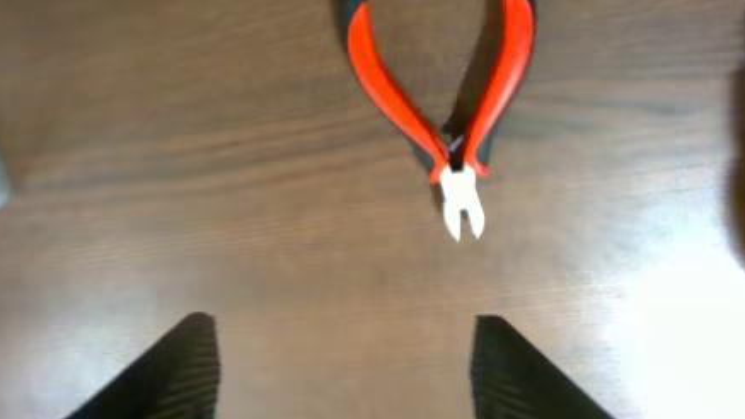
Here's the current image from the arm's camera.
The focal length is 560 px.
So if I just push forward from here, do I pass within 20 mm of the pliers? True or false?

false

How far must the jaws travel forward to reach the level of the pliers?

125 mm

